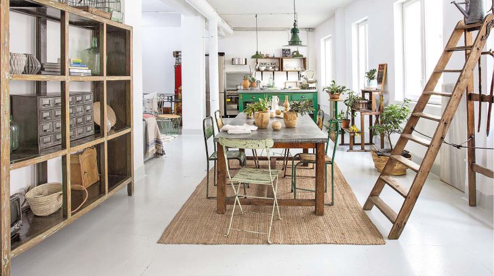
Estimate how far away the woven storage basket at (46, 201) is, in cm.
367.8
